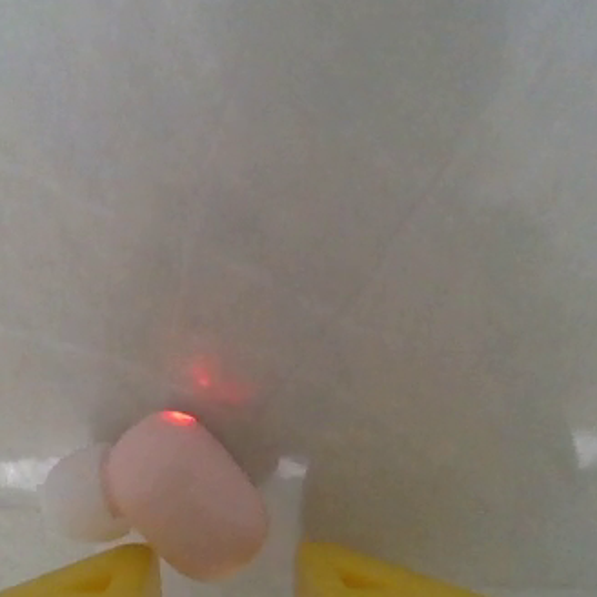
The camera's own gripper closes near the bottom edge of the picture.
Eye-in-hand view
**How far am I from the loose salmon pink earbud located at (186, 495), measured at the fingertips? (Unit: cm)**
1.5 cm

